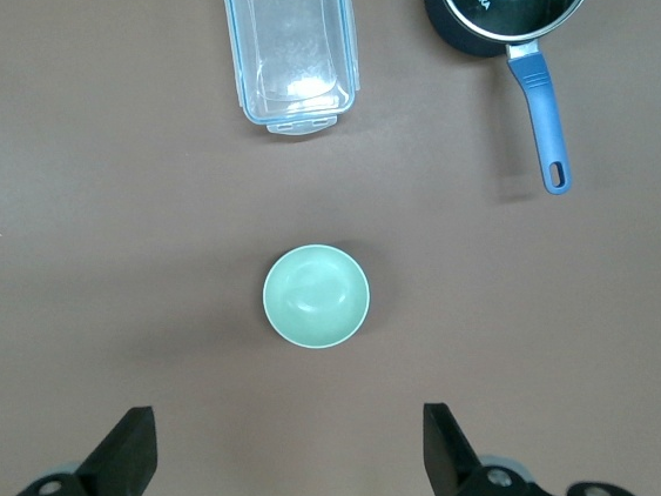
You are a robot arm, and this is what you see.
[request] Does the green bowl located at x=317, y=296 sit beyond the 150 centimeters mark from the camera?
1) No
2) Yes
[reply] 1
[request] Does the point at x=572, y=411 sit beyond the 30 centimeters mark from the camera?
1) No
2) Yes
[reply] 2
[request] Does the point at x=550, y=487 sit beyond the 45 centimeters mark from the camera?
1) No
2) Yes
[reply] 2
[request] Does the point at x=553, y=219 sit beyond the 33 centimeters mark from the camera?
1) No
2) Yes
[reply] 2
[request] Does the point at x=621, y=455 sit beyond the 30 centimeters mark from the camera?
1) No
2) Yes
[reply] 2
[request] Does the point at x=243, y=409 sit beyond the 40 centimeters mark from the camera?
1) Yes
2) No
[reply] 1
